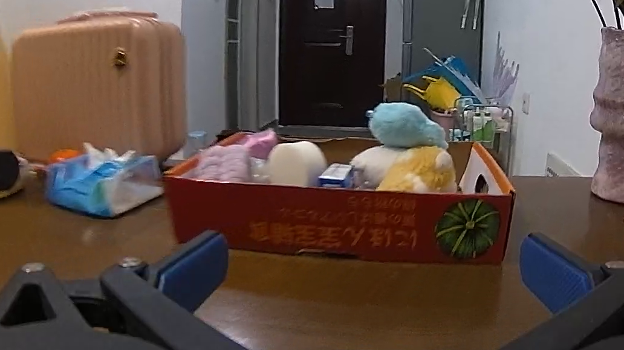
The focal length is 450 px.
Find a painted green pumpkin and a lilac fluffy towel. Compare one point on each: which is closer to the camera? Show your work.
Painted green pumpkin: pixel (466, 229), depth ~ 39.5 cm
Lilac fluffy towel: pixel (221, 164), depth ~ 44.1 cm
Comparison: 39.5 < 44.1
Closer: painted green pumpkin
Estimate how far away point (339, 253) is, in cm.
41.3
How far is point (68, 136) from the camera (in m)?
0.594
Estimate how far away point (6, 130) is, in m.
0.481
